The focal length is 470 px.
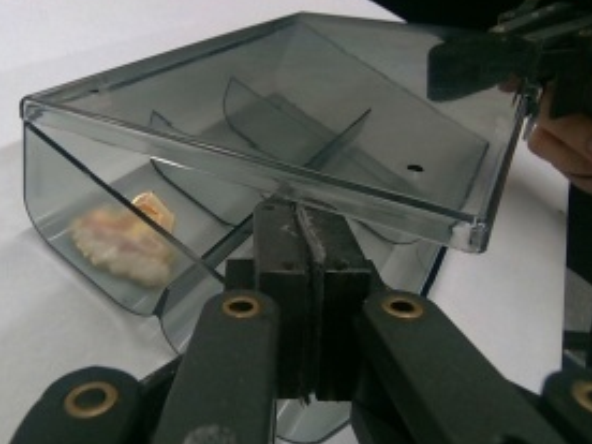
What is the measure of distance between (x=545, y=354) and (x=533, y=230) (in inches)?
4.11

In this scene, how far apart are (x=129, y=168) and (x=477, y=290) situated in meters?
0.176

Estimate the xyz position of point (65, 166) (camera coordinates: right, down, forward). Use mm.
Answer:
(-65, -16, 125)

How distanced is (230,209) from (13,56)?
133mm

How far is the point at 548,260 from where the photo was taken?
0.291 m

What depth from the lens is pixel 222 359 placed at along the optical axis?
0.204 ft

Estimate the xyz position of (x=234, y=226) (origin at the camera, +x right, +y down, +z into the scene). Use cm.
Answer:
(-2.6, 0.2, 19.5)

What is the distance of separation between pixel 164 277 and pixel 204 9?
26.3 cm

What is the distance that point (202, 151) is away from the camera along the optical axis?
0.433ft

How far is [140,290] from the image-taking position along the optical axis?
0.150 m

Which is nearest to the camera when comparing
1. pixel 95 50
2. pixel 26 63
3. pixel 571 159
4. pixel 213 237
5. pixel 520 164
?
pixel 213 237

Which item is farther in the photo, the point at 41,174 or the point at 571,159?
the point at 571,159

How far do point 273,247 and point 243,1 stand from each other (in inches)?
13.94

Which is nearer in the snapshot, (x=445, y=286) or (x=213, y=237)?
(x=213, y=237)

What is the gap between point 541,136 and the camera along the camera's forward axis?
30.1 centimetres

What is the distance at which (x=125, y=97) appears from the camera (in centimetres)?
15.8

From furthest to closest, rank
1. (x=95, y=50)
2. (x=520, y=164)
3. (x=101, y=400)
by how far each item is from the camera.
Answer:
1. (x=520, y=164)
2. (x=95, y=50)
3. (x=101, y=400)

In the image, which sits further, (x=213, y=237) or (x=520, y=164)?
(x=520, y=164)

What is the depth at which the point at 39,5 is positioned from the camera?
0.831 ft

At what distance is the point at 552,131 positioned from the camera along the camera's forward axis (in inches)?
11.35

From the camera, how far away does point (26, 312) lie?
13.2 cm

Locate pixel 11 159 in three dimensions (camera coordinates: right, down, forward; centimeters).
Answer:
(-11.0, -2.4, 16.9)

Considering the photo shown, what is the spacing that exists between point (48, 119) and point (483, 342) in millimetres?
196
